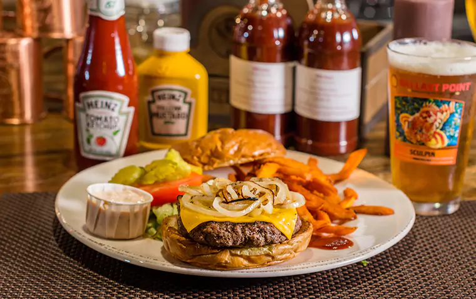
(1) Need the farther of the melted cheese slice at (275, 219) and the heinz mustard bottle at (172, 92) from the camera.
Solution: The heinz mustard bottle.
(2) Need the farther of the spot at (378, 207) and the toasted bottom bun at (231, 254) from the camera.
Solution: The spot at (378, 207).
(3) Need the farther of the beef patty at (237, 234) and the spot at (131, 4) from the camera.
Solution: The spot at (131, 4).
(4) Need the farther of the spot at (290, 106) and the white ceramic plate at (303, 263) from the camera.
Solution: The spot at (290, 106).
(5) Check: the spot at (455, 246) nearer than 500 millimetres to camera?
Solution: No.
